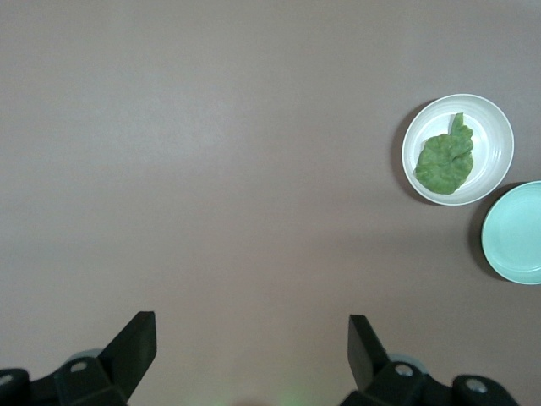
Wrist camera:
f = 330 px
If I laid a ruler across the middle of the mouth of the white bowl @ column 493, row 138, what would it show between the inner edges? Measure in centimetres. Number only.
18.3
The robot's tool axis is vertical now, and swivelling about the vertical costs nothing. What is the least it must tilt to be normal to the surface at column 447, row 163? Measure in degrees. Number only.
6
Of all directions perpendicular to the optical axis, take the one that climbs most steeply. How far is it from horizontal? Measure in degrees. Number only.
9
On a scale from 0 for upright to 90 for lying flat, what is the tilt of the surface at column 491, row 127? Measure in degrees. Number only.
73
